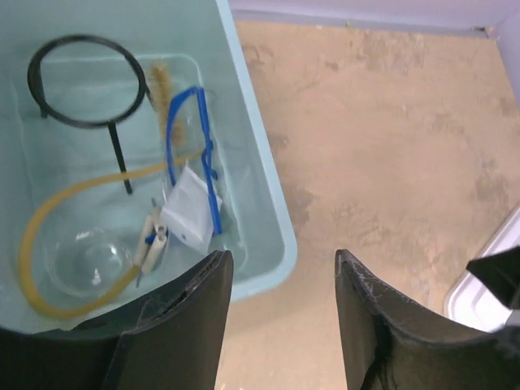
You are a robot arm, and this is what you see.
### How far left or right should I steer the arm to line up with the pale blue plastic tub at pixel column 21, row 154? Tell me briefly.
248 mm to the left, roughly.

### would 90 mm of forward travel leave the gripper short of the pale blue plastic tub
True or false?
true

